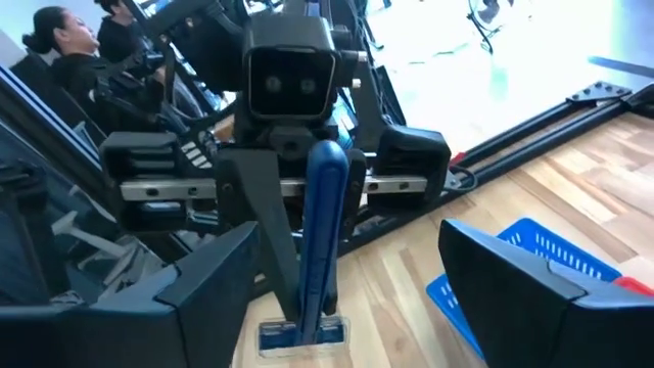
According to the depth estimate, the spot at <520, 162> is 53.9 cm from the camera.
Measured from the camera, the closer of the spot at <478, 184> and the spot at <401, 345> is the spot at <401, 345>.
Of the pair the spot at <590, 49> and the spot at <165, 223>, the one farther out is the spot at <590, 49>.
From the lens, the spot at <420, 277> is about 47.1 cm away.
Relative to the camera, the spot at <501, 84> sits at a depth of 237.5 cm.
